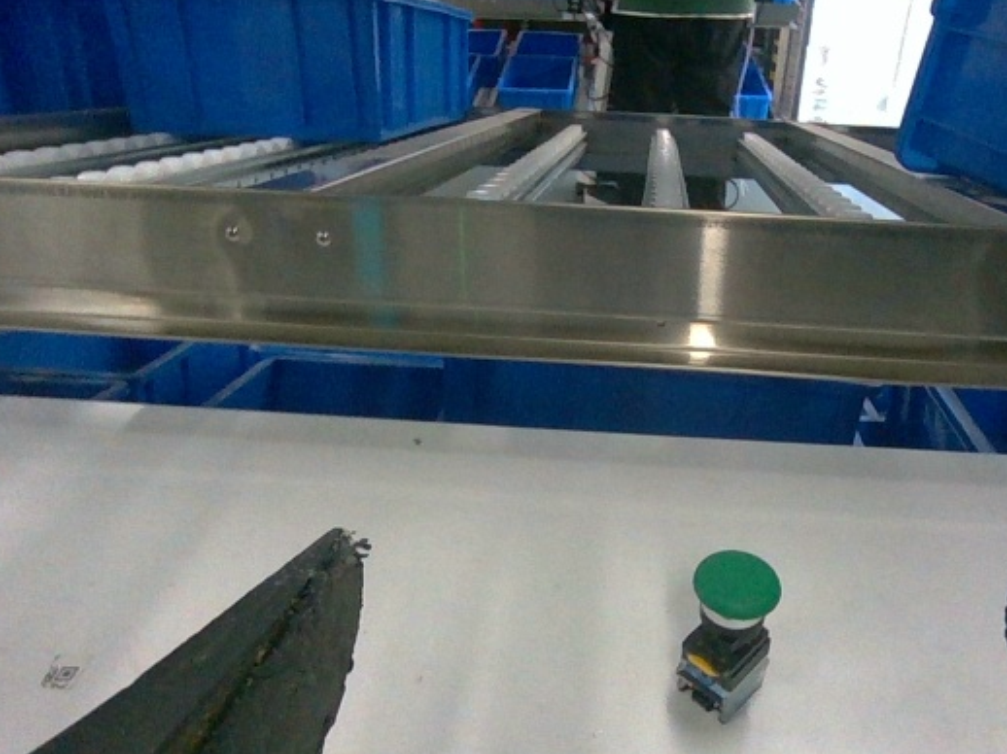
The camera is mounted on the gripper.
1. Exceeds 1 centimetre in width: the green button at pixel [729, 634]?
Yes
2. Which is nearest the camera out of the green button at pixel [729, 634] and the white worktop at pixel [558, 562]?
green button
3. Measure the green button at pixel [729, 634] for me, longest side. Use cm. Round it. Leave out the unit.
7
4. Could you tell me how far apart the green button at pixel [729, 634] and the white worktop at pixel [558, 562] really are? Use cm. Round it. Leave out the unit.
14
